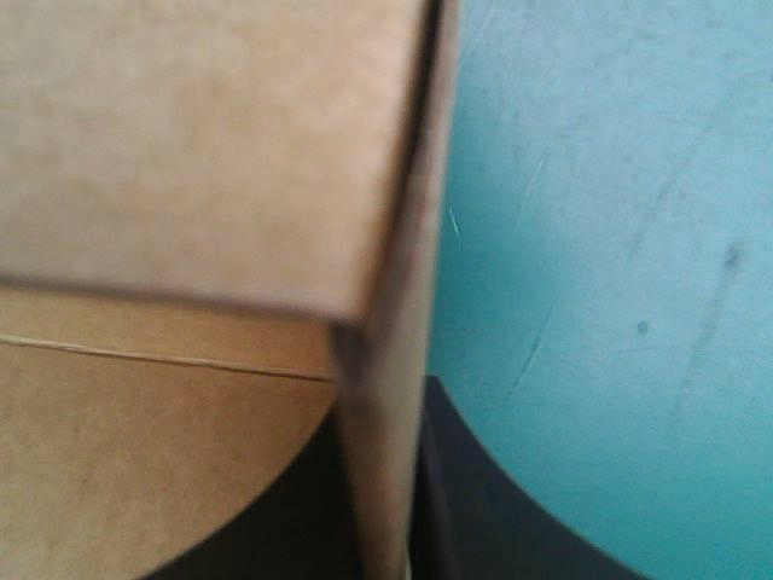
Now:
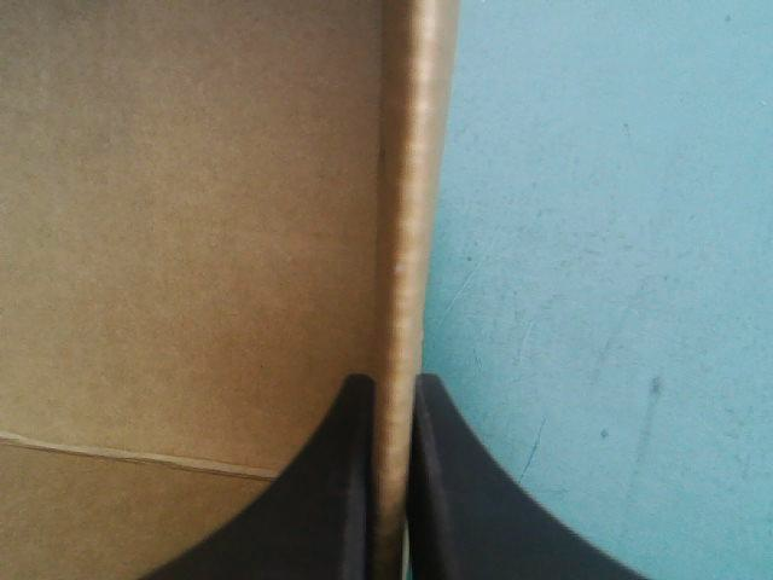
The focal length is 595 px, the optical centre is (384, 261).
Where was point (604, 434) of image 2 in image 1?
[643, 328]
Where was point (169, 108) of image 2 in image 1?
out of view
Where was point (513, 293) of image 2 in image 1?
[513, 115]
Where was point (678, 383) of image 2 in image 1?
[771, 252]
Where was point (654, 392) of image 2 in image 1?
[729, 265]
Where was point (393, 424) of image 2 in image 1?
moved
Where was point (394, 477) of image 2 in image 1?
moved
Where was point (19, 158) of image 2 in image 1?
out of view
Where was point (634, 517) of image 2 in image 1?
[678, 441]
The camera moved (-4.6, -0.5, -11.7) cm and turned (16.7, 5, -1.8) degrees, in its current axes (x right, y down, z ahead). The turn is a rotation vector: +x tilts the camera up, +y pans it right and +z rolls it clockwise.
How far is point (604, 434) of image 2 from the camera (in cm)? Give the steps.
Same point in image 1: (643, 328)
Lens distortion: small
With the camera's turn undone = (643, 328) rotated by (-16.7, -5, 1.8) degrees = (596, 517)
Parallax in y = 517 - 434 = 83 px
Pixels from centre = 517 - 261 = 256 px
Depth = (focal length * move down - pixels from centre * move ahead) / parallax = (595 * (-0.5) - 256 * (-11.7)) / 83 = (-297.5 - (-2995.2)) / 83 = 2697.7 / 83 = 32.5 cm
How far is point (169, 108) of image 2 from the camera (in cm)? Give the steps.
Same point in image 1: out of view, so can't triangulate
Depth by eye: about 18.5 cm
